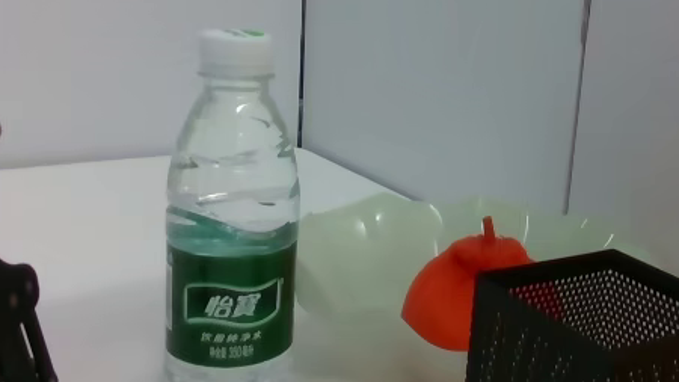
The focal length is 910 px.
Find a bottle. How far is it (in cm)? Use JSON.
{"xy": [231, 234], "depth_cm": 40.6}
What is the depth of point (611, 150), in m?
0.610
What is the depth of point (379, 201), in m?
0.592
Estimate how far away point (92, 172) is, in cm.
79.8
